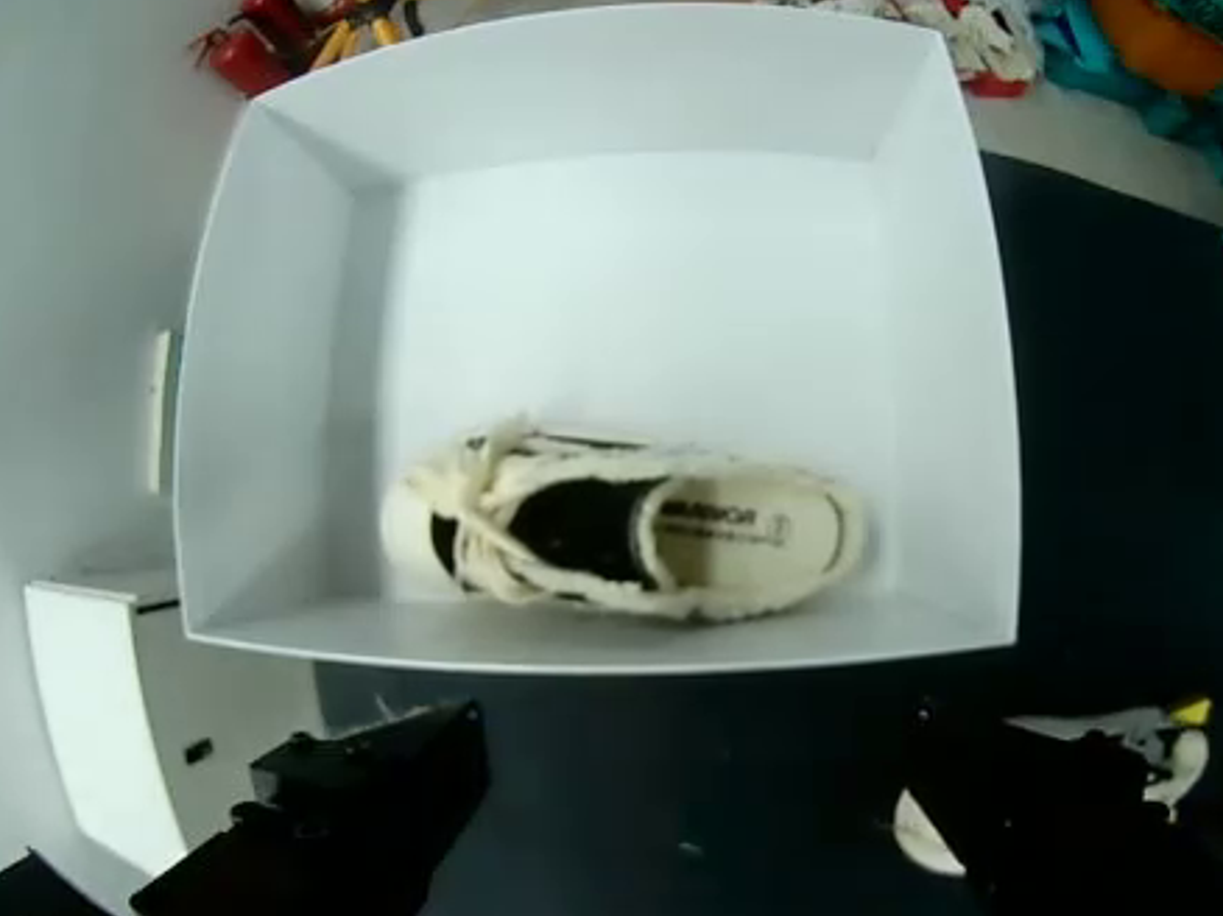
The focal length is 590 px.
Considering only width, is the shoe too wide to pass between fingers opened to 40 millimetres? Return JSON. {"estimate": true}
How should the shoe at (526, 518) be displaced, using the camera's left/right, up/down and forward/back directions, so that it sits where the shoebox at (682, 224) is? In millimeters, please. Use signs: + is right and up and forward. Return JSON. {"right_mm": 75, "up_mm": 182, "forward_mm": 58}
